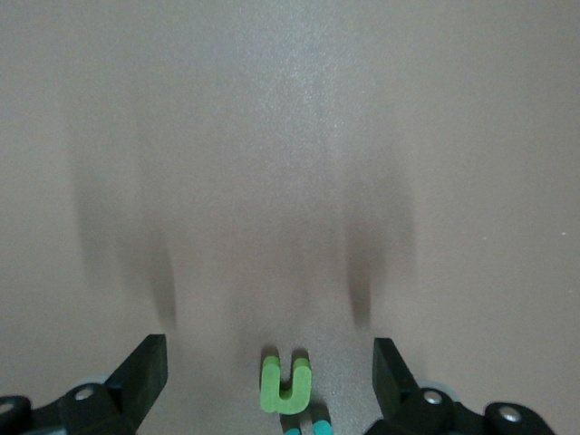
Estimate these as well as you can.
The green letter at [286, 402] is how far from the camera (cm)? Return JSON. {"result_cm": 16}
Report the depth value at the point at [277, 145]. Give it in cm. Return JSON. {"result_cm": 16}
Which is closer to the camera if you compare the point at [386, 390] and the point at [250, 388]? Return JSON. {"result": "point at [386, 390]"}
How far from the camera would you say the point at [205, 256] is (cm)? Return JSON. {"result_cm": 16}
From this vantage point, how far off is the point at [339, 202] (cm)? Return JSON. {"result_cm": 16}
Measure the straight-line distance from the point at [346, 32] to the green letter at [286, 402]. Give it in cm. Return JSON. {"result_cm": 17}
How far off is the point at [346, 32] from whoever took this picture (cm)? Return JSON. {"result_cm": 16}
